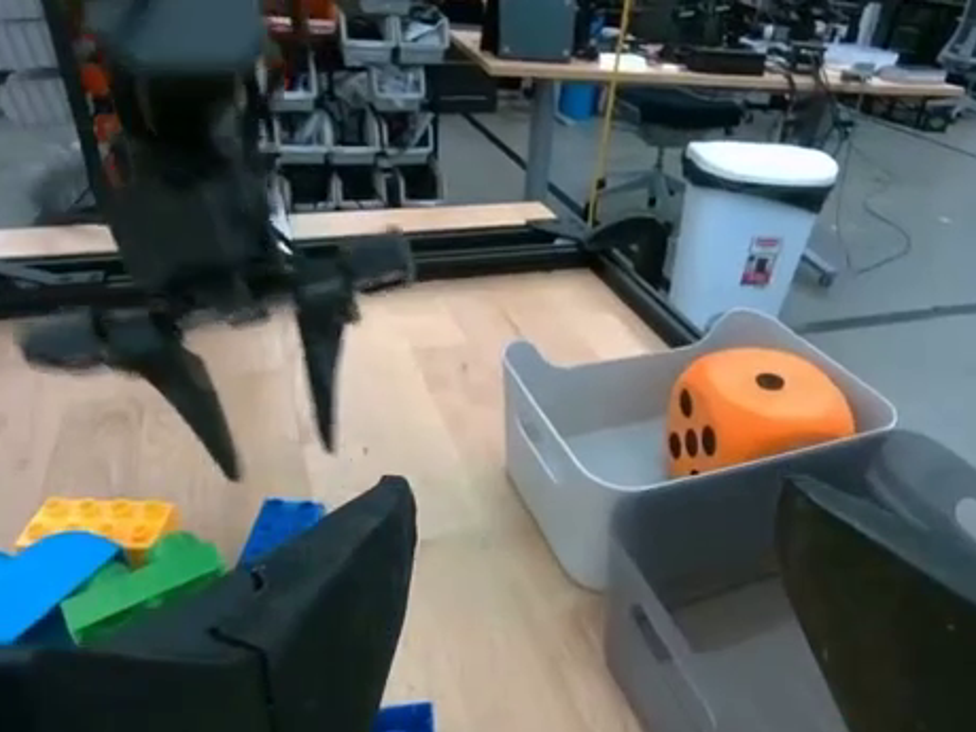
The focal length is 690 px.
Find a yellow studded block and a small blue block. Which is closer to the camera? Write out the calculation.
Yellow studded block: at (132, 520), depth: about 34.3 cm
Small blue block: at (402, 730), depth: about 26.8 cm
Compare the depths: 26.8 < 34.3
Answer: small blue block
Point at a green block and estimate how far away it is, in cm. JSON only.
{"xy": [124, 593], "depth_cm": 29.7}
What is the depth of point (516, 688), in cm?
30.9
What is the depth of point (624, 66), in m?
2.165
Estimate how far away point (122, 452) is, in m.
0.413
